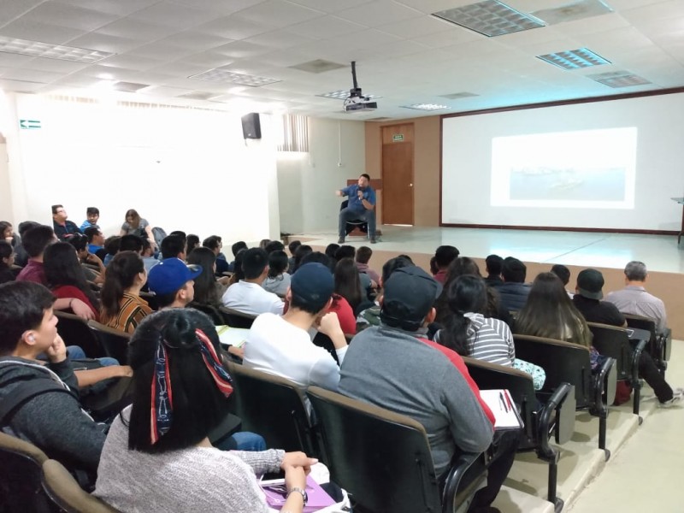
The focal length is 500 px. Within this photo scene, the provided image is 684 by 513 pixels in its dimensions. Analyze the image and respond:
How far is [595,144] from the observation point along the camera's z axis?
931 centimetres

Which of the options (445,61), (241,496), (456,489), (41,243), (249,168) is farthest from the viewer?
(249,168)

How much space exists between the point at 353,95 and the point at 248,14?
2503mm

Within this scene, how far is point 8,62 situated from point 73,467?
19.9 ft

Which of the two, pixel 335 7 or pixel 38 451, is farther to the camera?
pixel 335 7

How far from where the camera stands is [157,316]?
1.06 meters

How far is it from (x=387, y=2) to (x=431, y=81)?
11.4 ft

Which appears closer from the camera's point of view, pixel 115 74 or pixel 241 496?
pixel 241 496

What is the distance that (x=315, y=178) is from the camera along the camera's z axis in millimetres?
11758

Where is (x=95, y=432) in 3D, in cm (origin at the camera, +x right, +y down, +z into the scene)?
(-62, 44, 126)

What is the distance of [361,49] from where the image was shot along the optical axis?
5582 mm

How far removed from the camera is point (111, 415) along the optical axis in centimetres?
180

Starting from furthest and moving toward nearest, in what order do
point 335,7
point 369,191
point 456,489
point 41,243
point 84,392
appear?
point 369,191 > point 335,7 > point 41,243 > point 84,392 > point 456,489

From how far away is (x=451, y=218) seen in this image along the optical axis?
11.5 metres

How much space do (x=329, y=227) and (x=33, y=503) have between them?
35.9 feet

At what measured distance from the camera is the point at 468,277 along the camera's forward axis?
210cm

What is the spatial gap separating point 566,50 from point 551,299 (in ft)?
14.7

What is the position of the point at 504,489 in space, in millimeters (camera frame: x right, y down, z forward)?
(677, 974, 2094)

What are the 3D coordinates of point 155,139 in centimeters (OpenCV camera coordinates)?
(-334, -209, 896)

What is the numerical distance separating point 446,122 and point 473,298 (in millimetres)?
9852

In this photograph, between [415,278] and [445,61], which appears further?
[445,61]

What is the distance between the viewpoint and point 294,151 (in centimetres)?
1123

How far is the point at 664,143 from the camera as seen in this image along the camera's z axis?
8672 millimetres
